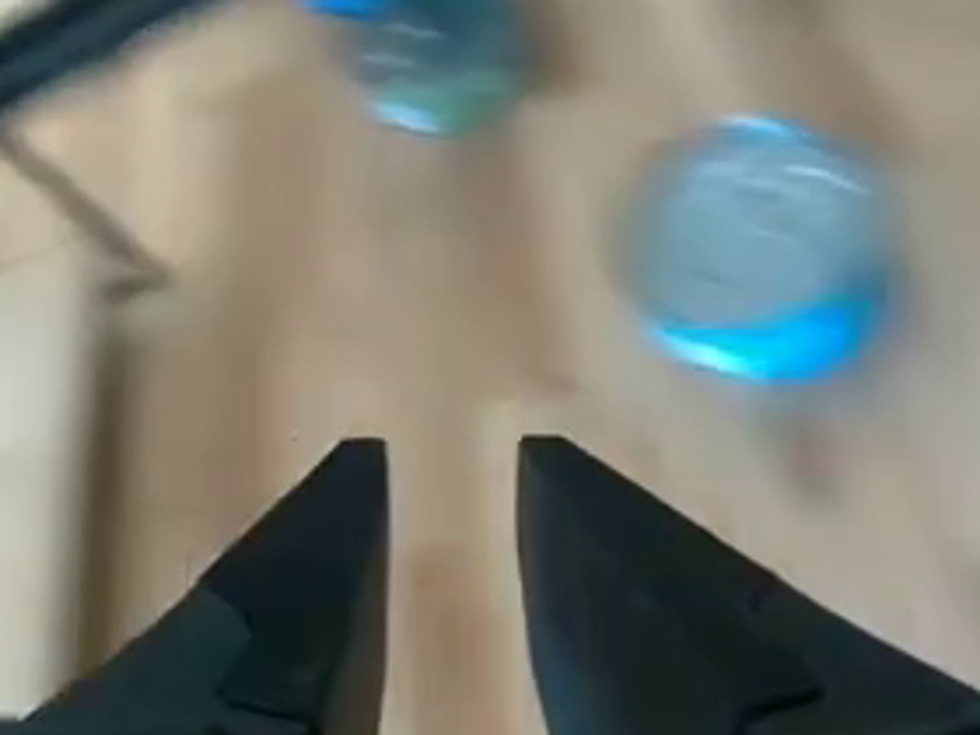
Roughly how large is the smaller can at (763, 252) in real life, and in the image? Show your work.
True size ~ 8.4 cm
Edges: (624, 252), (890, 252)
Size in the image = 890 - 624 = 266 px
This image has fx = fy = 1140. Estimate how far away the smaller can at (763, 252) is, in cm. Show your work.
Depth = focal length * true size / size in the image = 1140 * 8.4 / 266 = 36.0 cm
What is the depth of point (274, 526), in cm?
8.2
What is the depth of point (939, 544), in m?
0.33
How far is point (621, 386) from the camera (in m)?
0.41
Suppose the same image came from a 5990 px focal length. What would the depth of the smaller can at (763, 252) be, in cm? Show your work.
Depth = focal length * true size / size in the image = 5990 * 8.4 / 266 = 189.2 cm
